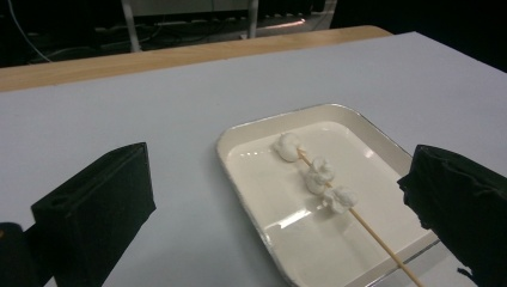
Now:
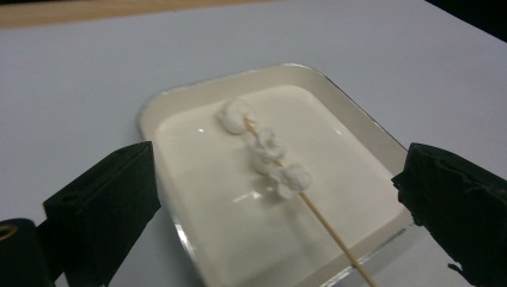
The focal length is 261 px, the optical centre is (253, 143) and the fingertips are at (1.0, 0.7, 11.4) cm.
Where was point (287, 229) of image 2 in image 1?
[339, 239]
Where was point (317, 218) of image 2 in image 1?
[366, 229]
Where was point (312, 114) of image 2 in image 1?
[351, 145]
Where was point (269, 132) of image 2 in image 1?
[322, 159]
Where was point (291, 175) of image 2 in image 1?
[342, 194]
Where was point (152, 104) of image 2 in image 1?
[224, 137]
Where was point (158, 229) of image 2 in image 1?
[237, 235]
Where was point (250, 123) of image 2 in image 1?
[302, 153]
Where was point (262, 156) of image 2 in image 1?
[317, 179]
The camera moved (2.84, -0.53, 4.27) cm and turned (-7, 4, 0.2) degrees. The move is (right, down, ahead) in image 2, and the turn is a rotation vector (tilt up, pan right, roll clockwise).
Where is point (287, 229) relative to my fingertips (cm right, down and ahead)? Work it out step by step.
Same point in image 1: (339, 239)
Lens distortion: small
Corrected for the turn = (339, 239) rotated by (7, -4, -0.2) degrees = (317, 202)
Parallax in x = 317 - 287 = 30 px
Pixels from centre = 317 - 253 = 64 px
Depth = (focal length * move right - pixels from centre * move ahead) / parallax = (261 * 2.84 - 64 * 4.27) / 30 = (741.24 - 273.28) / 30 = 467.96 / 30 = 15.6 cm
Right of the camera = (x - centre x) * depth / focal length = (287 - 253) * 15.6 / 261 = 2.0 cm
Down from the camera = (y - centre y) * depth / focal length = (229 - 143) * 15.6 / 261 = 5.1 cm
From the fingertips = (right, down, depth) - fingertips = (2.0, 5.1, 15.6) - (1.0, 0.7, 11.4) = (1.0, 4.4, 4.2) cm
Between the fingers? no
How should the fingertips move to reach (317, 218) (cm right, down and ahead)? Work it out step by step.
Same point in image 1: (366, 229)
Lens distortion: small
Corrected for the turn = (366, 229) rotated by (7, -4, -0.2) degrees = (342, 193)
Parallax in x = 342 - 317 = 25 px
Pixels from centre = 342 - 253 = 89 px
Depth = (focal length * move right - pixels from centre * move ahead) / parallax = (261 * 2.84 - 89 * 4.27) / 25 = (741.24 - 380.03) / 25 = 361.21 / 25 = 14.4 cm
Right of the camera = (x - centre x) * depth / focal length = (317 - 253) * 14.4 / 261 = 3.5 cm
Down from the camera = (y - centre y) * depth / focal length = (218 - 143) * 14.4 / 261 = 4.1 cm
From the fingertips = (right, down, depth) - fingertips = (3.5, 4.1, 14.4) - (1.0, 0.7, 11.4) = (2.5, 3.4, 3.0) cm
Between the fingers? no
